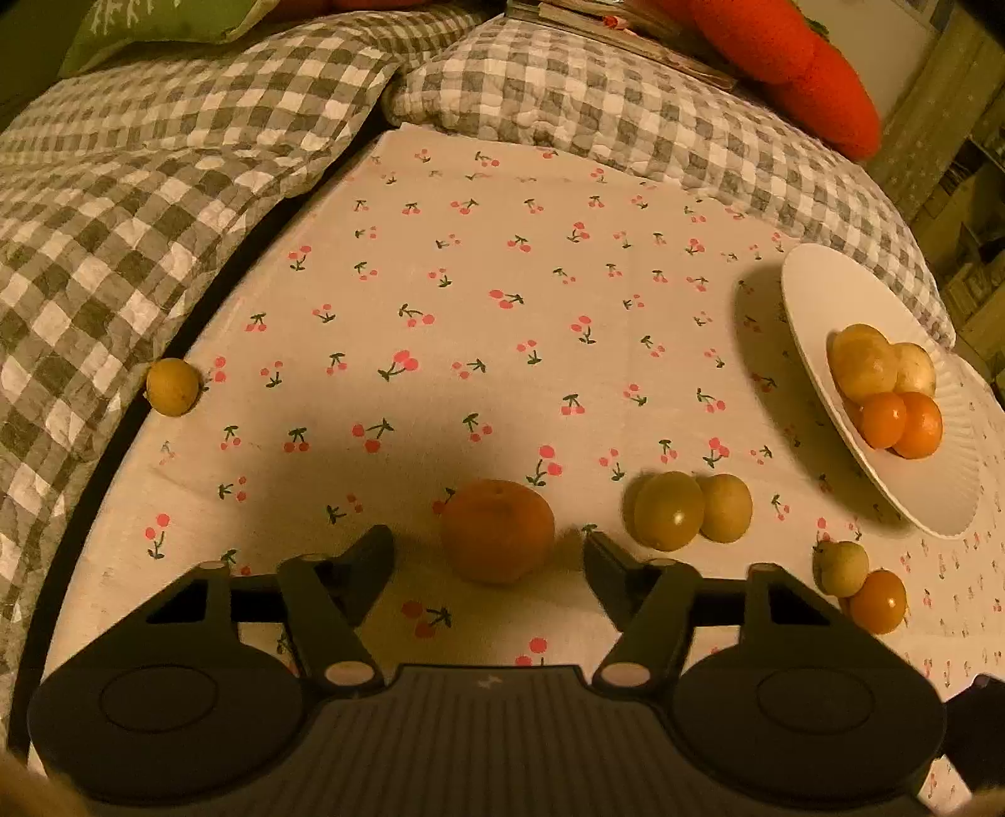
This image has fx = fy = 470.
Is the orange fruit's width under 2cm?
[a] No
[b] Yes
=> a
Estimate, in the real 3D scene, the distance from the grey checked quilt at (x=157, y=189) to the cherry-print cloth at (x=503, y=283).
[a] 72.2cm
[b] 37.4cm
[c] 19.4cm
=> c
